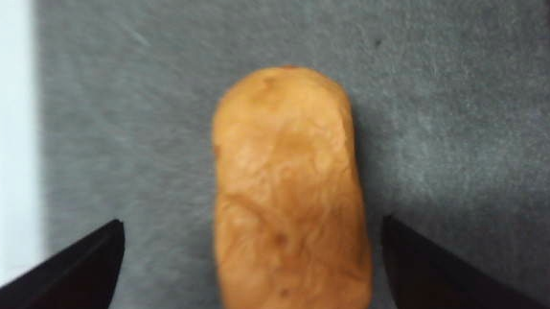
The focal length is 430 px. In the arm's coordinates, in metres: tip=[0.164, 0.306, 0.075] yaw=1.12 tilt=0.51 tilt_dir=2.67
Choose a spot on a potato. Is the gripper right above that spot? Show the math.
Potato: at (288, 202)
Spot straight below the gripper: (256, 232)
Gap right in the picture ≈ 0.009 m
Gap up in the picture ≈ 0.009 m
Picture right, in the arm's axes = (cos(yaw), sin(yaw)) = (cos(1.12), sin(1.12)) = (0.436, 0.900)
Picture up, in the arm's axes = (-sin(yaw), cos(yaw)) = (-0.900, 0.436)
Move = gap right × picture right + gap up × picture up = 0.009 × (0.436, 0.900) + 0.009 × (-0.900, 0.436) = (-0.004, 0.012) m
New position = tip + move = (0.164, 0.306) + (-0.004, 0.012) = (0.160, 0.318) m
Distance to move = √((-0.004)² + 0.012²) = 0.013 m
Lined up (within 0.02 m)? 0.013 < 0.02, so yes
